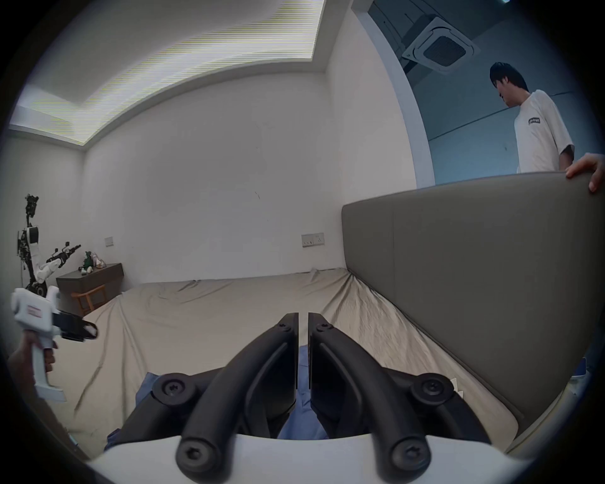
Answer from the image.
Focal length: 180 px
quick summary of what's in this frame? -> A black two-jaw gripper hovers over a bed with a rumpled cover and blue cloth on it, while a person stands behind the grey headboard and a hand holds a white device at the left.
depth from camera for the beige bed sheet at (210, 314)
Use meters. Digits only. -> 0.82
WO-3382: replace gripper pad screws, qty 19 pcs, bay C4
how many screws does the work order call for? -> It calls for 19 pcs.
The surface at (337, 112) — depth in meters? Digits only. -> 1.22
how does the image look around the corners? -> dark, fisheye vignetting
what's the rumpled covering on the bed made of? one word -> Fabric
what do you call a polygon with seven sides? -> a heptagon
